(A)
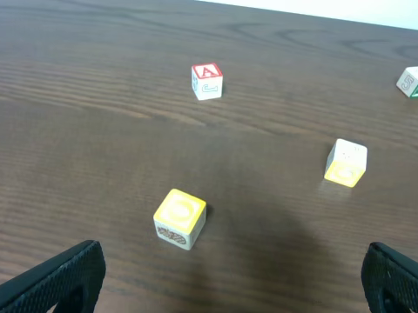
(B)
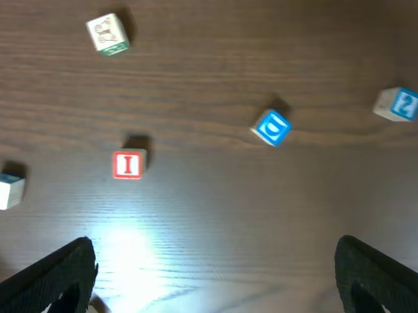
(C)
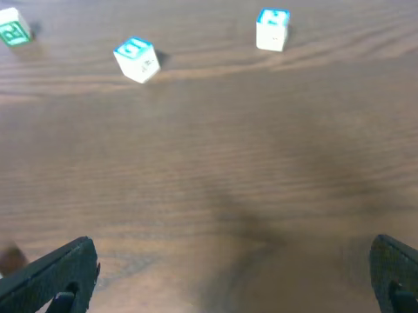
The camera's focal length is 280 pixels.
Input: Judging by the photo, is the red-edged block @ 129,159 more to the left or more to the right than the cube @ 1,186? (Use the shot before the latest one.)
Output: Right
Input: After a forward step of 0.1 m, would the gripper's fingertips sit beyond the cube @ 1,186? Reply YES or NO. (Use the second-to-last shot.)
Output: NO
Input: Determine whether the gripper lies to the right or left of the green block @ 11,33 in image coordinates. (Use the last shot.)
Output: Right
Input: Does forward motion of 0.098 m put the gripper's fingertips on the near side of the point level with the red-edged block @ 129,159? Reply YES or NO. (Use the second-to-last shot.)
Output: YES
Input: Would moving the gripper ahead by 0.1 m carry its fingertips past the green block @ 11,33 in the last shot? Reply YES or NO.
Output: NO
